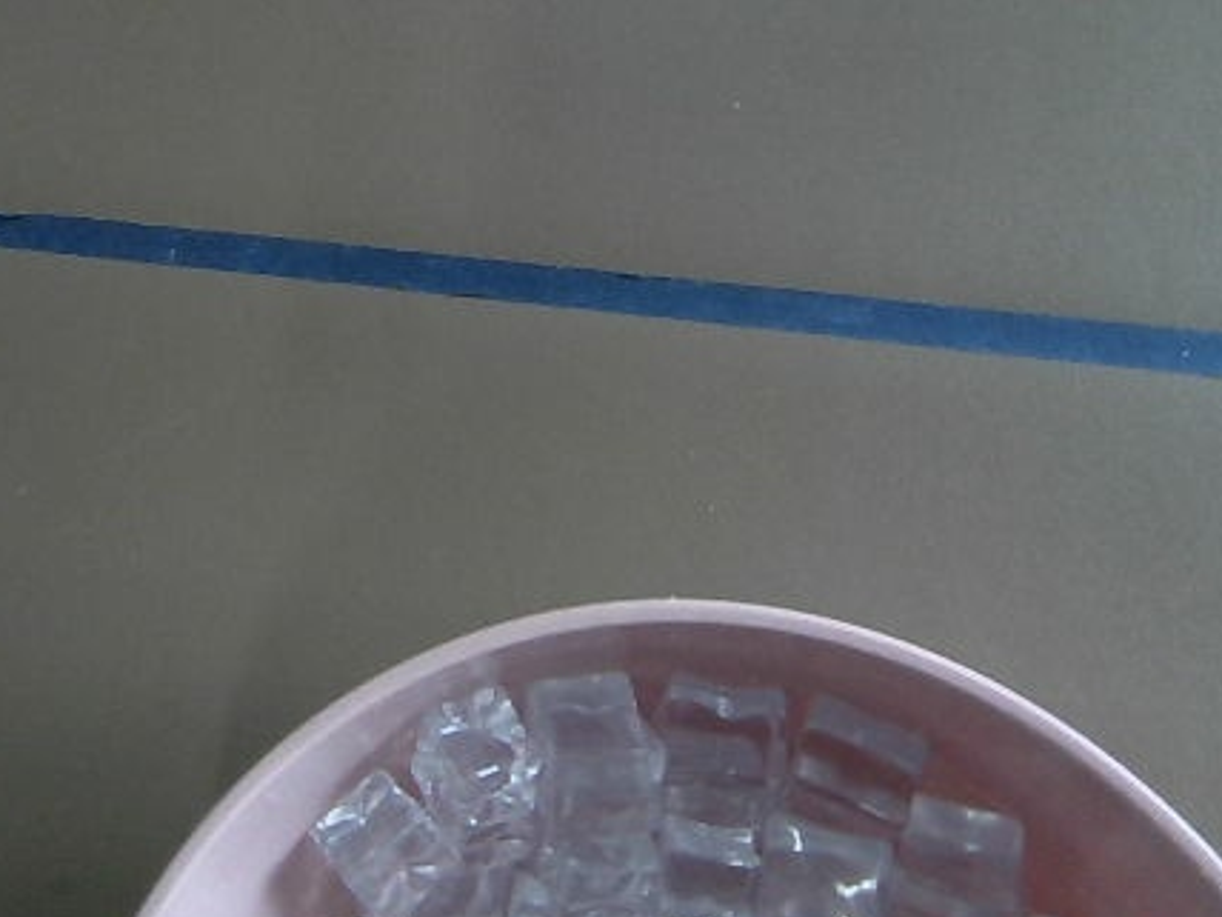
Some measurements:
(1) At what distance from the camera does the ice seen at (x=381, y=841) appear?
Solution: Close to 25.3cm.
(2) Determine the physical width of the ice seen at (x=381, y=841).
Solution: I'd put it at 2.4cm.
